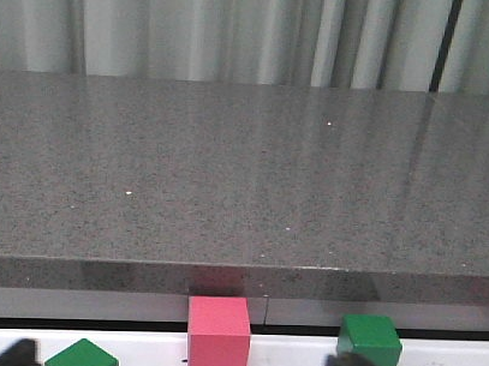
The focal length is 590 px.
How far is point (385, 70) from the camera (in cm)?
117.5
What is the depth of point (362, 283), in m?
0.62
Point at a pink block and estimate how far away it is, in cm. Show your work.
Pixel: (220, 325)
Edges: (188, 337), (249, 337)
Apparent size = 249 − 188 = 61 px
Real size ≈ 5.9 cm
Distance from the camera = focal length × real size ÷ apparent size = 590 × 5.9 ÷ 61 = 57.1 cm
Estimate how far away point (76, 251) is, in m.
0.61
